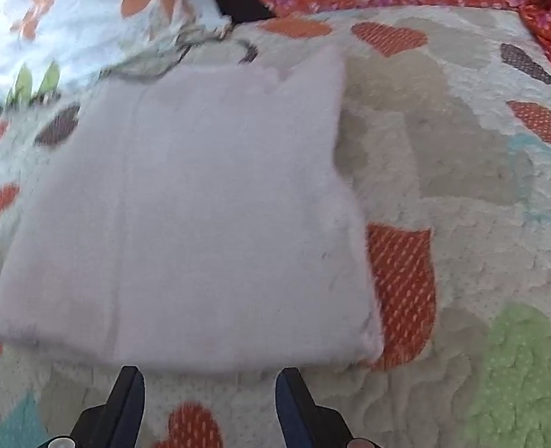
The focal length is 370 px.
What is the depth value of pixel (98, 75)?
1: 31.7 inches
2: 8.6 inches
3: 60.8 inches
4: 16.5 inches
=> 4
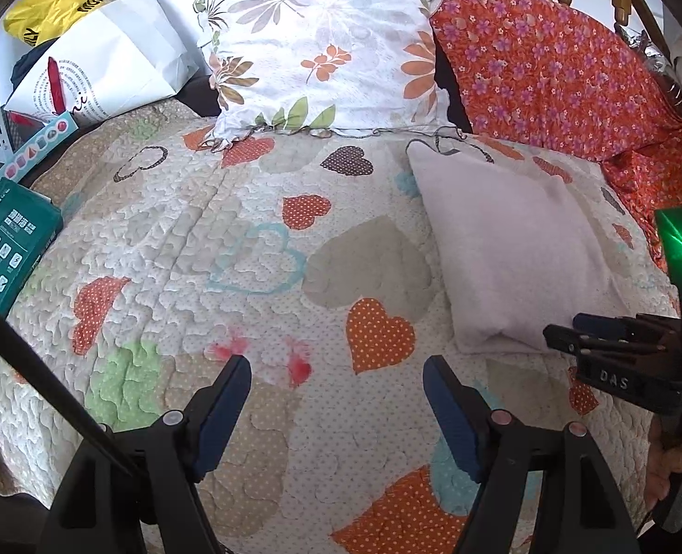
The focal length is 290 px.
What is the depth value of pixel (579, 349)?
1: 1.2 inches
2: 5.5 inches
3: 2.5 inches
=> 2
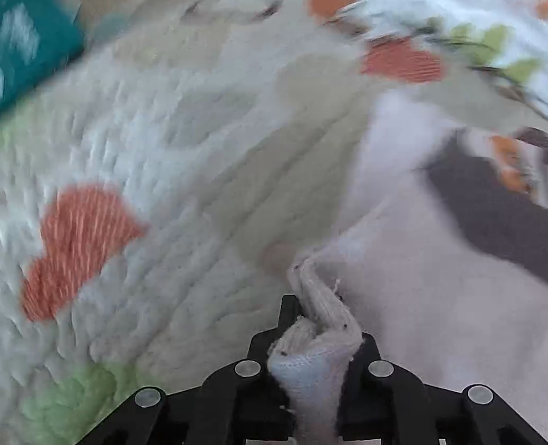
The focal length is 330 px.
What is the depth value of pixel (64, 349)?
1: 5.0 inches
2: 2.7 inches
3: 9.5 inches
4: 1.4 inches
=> 1
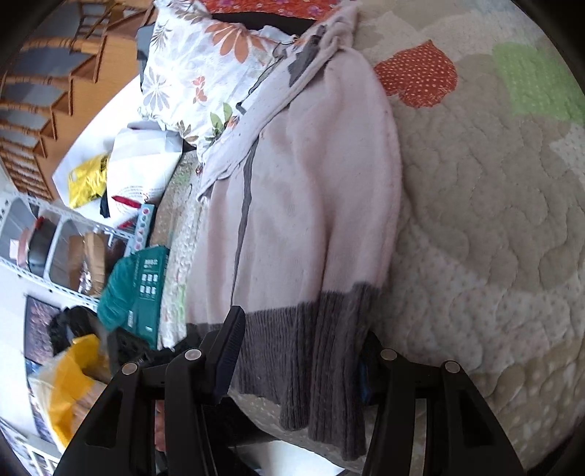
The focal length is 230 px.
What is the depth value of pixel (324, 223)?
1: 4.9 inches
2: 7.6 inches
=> 1
